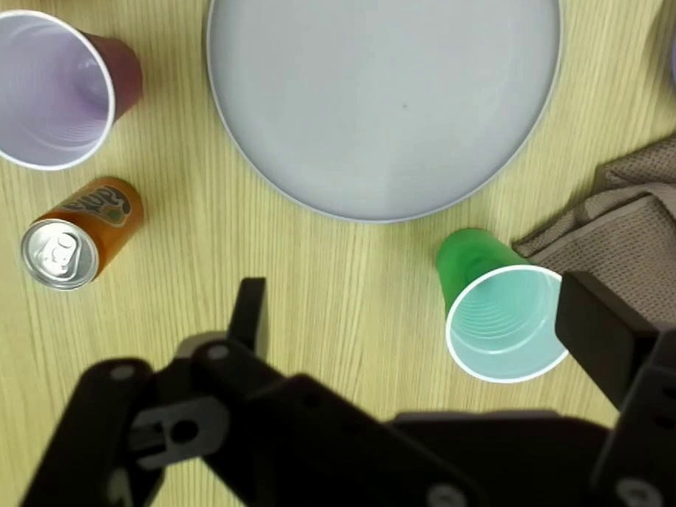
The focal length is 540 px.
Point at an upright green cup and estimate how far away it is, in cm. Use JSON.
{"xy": [463, 270], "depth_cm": 39.6}
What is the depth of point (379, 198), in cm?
45.8
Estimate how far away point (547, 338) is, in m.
0.419
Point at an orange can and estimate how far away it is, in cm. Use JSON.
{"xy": [107, 219], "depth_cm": 40.0}
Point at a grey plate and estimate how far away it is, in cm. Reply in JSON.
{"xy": [384, 100], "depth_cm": 43.0}
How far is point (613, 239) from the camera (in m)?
0.451
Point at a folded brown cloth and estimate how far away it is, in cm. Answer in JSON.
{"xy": [640, 241], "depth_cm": 44.7}
